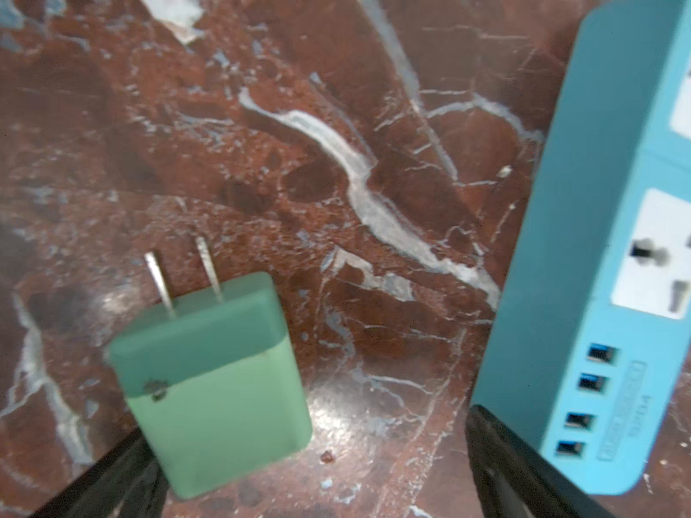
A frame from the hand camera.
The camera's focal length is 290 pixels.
(1) what side of the blue power strip is the gripper on, horizontally speaking, in this image?
Solution: Left
(2) Determine whether the green USB charger is down or up from the blue power strip in the image.
Solution: Down
(3) what sideways direction should the green USB charger move in to be centred in the image horizontally?
Solution: Right
